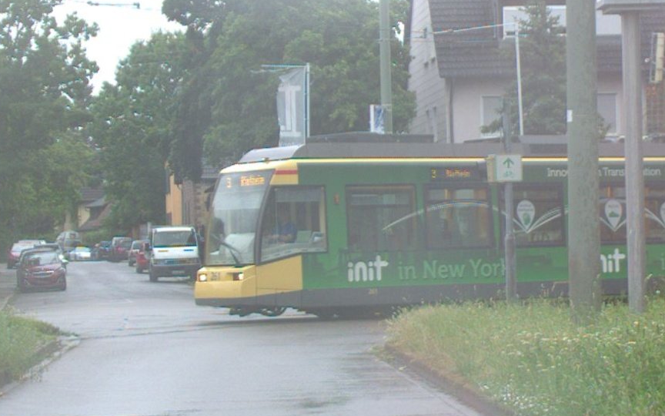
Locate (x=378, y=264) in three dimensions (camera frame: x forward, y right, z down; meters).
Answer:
(49.13, 0.86, 1.05)

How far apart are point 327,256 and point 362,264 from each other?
0.74m

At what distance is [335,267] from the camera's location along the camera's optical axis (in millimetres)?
48776

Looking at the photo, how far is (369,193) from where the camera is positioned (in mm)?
49151

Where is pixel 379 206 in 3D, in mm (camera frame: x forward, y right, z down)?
(49008, 884, -16)

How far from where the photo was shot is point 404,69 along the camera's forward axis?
69831mm

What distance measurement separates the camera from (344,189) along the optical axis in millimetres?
49006

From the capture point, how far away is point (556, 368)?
22.1m

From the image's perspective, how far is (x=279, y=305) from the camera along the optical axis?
48.9 meters

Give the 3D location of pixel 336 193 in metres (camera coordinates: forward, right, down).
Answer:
(49.09, 0.08, -0.27)

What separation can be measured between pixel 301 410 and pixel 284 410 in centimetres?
16

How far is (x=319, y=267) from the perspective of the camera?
160ft

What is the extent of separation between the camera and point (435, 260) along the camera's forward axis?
164 ft

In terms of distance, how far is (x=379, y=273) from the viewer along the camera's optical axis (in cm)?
4917
